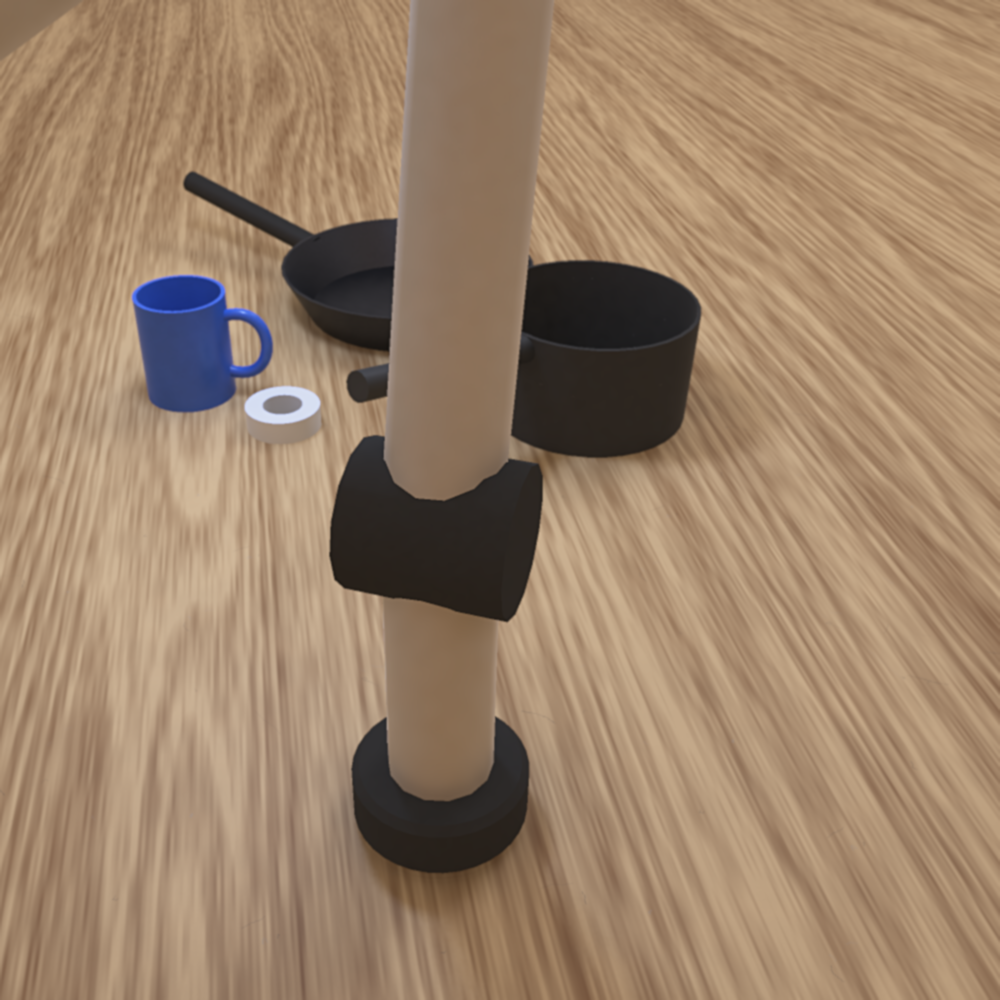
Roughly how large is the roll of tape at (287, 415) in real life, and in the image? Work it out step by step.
Actual size ≈ 5.8 cm
Opposite edges: (246, 415), (320, 415)
Apparent size = 320 − 246 = 74 px
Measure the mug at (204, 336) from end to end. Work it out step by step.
Actual size ≈ 11.1 cm
Opposite edges: (194, 275), (216, 406)
Apparent size = √((216 − 194)² + (406 − 275)²) = 133 px
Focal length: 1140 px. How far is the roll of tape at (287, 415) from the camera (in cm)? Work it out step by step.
Depth = focal length × actual size / apparent size = 1140 × 5.8 / 74 = 89.4 cm
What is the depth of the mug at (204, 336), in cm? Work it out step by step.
Depth = focal length × actual size / apparent size = 1140 × 11.1 / 133 = 95.1 cm
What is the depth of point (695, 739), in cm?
65.4
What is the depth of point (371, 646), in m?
0.711
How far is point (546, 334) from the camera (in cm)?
100.9
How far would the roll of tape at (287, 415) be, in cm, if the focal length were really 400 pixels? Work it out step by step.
Depth = focal length × actual size / apparent size = 400 × 5.8 / 74 = 31.4 cm
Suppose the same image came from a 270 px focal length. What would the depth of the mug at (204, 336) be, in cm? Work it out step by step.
Depth = focal length × actual size / apparent size = 270 × 11.1 / 133 = 22.5 cm
